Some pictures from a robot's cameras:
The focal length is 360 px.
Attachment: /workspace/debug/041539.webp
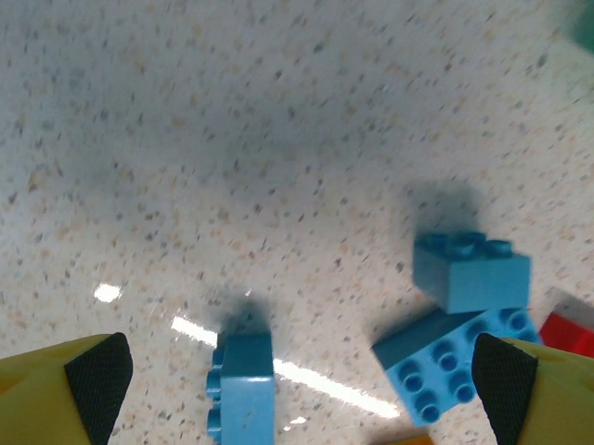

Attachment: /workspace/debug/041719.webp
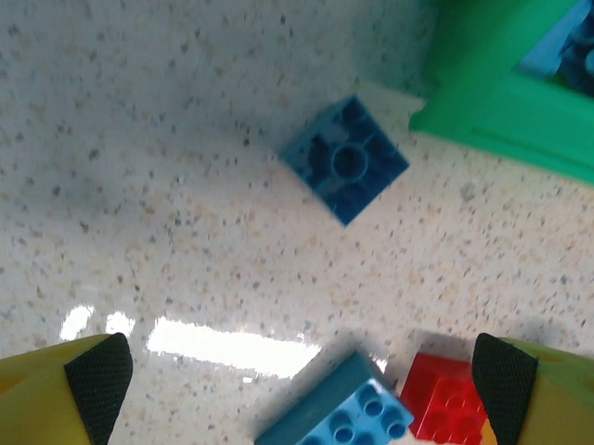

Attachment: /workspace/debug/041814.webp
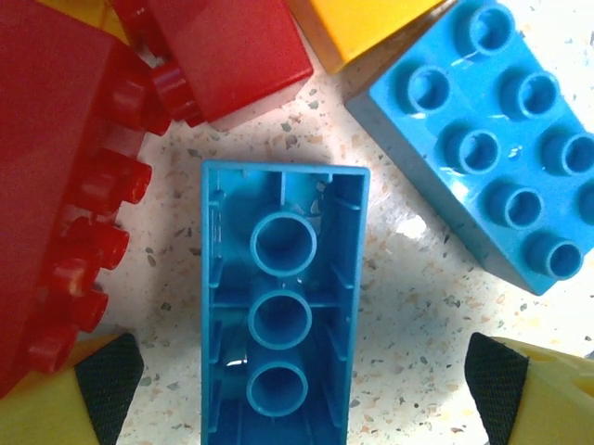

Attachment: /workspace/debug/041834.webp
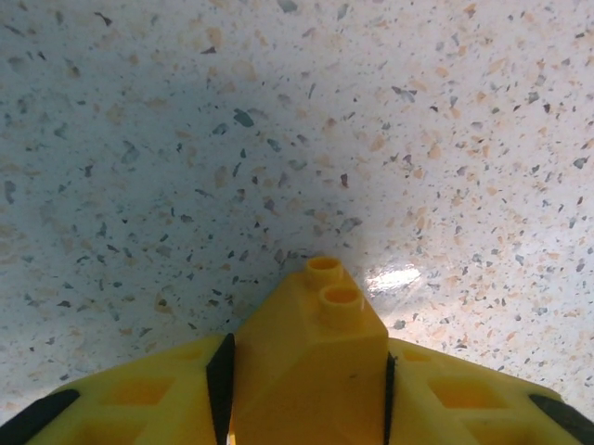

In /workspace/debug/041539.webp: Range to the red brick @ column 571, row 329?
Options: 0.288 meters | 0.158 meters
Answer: 0.158 meters
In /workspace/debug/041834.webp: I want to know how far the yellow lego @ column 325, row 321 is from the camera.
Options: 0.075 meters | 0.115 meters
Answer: 0.075 meters
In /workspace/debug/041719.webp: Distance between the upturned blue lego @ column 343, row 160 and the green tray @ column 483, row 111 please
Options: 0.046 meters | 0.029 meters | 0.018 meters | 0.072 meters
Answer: 0.046 meters
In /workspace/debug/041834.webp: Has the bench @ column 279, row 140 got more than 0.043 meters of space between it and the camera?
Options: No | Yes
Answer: Yes
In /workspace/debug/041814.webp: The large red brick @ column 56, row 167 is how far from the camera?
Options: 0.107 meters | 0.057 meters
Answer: 0.057 meters
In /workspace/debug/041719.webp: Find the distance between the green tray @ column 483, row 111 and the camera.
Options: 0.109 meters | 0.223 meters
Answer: 0.109 meters
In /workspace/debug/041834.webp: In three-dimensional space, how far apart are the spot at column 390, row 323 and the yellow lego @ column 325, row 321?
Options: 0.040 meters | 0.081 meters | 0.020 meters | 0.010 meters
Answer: 0.040 meters
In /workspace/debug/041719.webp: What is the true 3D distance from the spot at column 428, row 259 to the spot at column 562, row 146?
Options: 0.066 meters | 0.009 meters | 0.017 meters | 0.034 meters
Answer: 0.066 meters
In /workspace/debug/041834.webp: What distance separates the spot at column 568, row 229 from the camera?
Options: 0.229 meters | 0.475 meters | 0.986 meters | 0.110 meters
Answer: 0.110 meters
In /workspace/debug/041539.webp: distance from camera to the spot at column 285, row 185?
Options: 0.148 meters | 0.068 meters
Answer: 0.148 meters
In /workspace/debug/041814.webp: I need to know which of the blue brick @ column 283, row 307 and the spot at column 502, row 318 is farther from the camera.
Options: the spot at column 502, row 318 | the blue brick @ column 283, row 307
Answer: the spot at column 502, row 318
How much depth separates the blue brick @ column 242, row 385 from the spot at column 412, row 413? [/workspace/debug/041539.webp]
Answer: 0.021 meters
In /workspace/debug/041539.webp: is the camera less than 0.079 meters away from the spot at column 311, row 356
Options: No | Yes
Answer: No
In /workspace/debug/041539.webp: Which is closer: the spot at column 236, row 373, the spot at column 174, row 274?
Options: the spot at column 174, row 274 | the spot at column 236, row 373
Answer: the spot at column 236, row 373
